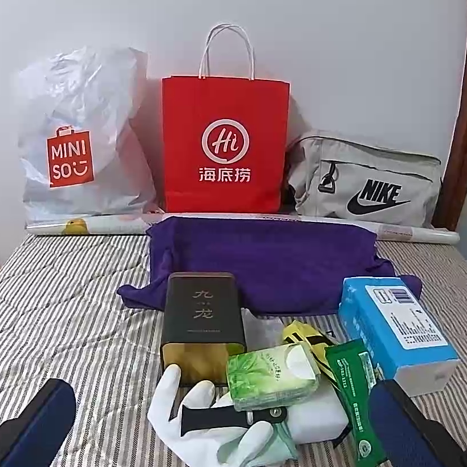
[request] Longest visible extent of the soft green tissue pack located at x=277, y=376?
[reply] 7.7 cm.
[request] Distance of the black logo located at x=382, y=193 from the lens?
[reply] Maybe 62.8 cm.
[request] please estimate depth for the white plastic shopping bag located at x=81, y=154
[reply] That's 52.9 cm.
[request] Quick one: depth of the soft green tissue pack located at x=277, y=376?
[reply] 28.4 cm, roughly.
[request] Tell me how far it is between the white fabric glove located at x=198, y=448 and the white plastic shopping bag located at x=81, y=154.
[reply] Approximately 49.0 cm.
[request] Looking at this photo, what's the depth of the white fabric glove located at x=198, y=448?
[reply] That's 26.3 cm.
